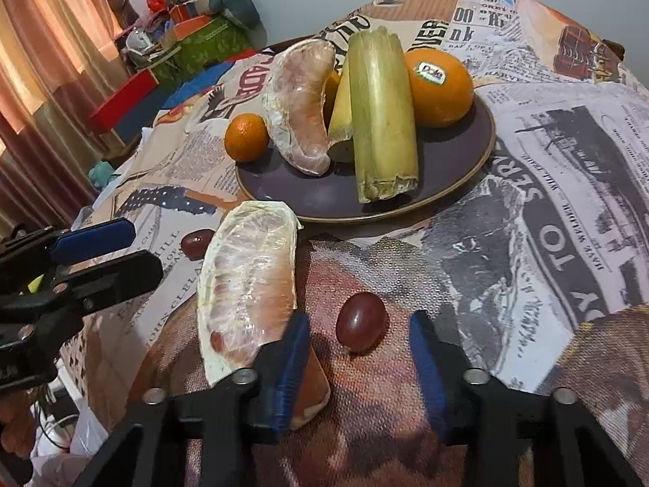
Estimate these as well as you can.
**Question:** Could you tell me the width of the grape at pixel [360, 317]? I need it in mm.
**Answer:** 26mm.

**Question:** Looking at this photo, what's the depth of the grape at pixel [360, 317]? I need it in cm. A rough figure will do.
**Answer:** 12cm.

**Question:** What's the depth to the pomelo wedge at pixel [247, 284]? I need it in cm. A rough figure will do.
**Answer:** 13cm.

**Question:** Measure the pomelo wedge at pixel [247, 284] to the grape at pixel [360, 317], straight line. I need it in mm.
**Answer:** 54mm.

